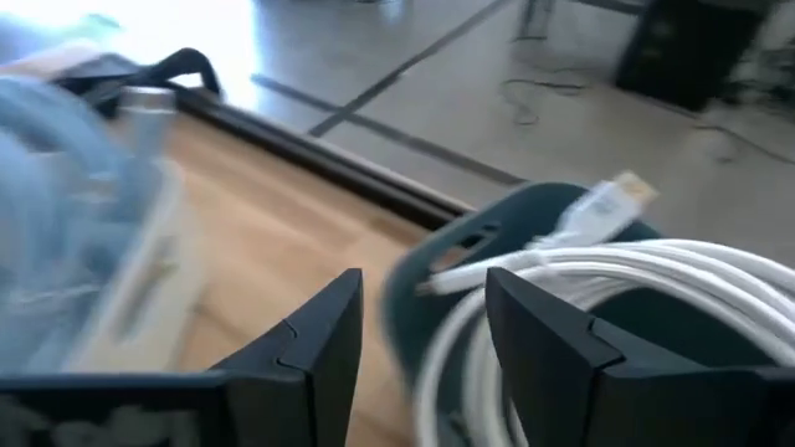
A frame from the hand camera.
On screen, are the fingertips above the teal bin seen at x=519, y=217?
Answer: No.
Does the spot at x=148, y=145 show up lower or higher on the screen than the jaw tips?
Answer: Higher.
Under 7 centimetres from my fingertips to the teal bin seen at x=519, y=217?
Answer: No.
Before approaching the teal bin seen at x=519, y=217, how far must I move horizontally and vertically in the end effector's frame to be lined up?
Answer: Right 6.0 centimetres, down 2.4 centimetres.
